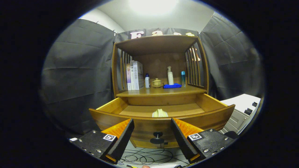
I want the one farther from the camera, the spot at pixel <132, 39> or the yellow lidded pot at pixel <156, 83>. the yellow lidded pot at pixel <156, 83>
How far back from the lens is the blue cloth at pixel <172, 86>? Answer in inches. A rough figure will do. approx. 22 inches
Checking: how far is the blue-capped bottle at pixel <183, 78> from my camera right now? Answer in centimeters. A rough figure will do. approx. 60 centimeters
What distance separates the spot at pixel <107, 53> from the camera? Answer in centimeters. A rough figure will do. approx. 96 centimeters
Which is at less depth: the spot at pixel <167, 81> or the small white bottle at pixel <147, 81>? the small white bottle at pixel <147, 81>
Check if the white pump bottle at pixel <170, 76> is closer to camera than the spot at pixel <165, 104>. no
